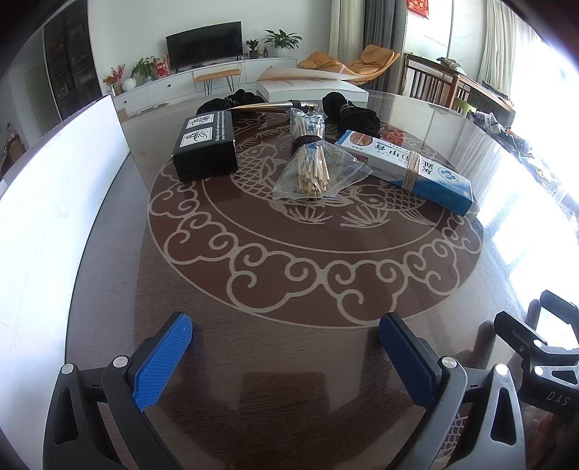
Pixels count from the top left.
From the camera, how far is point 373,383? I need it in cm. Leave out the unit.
9.6
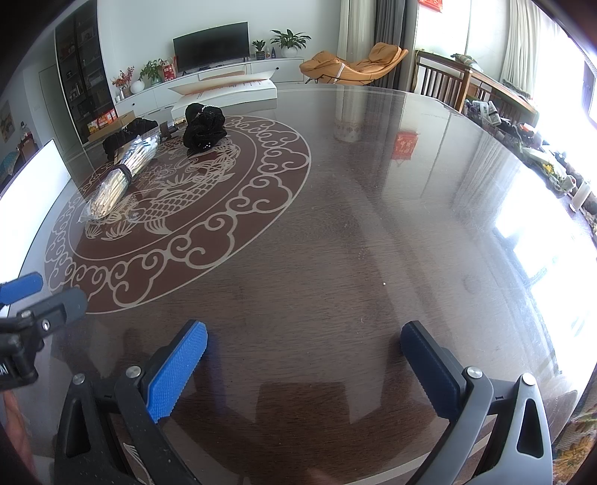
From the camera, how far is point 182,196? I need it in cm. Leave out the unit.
18.6
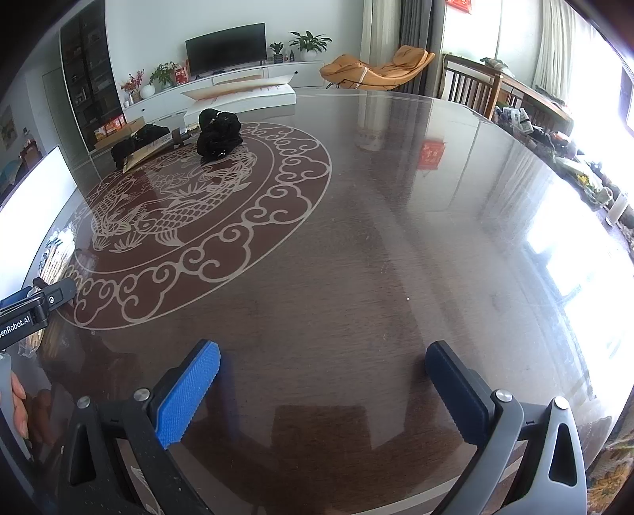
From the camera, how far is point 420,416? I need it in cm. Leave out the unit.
9.6
